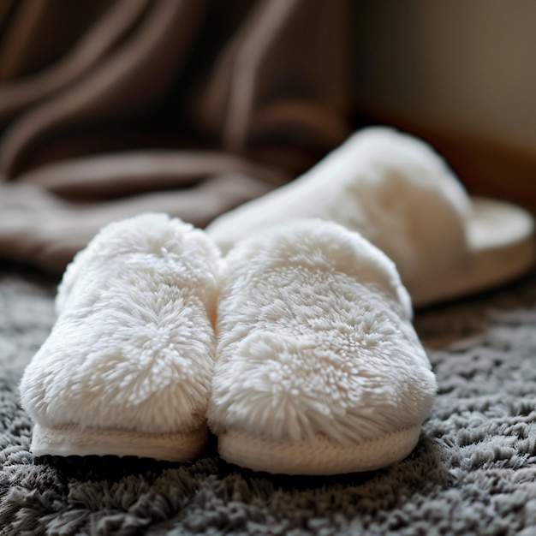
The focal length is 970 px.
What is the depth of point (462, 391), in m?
0.542
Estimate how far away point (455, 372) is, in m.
0.565
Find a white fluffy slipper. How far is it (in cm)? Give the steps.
Location: (316, 354)
Edges: (295, 221), (335, 473)
Apparent size = sqrt((335 - 295)**2 + (473 - 221)**2) = 255 px
Actual size ~ 12.0 cm
Depth = focal length * actual size / apparent size = 970 * 12.0 / 255 = 45.6 cm
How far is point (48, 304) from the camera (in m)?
0.651
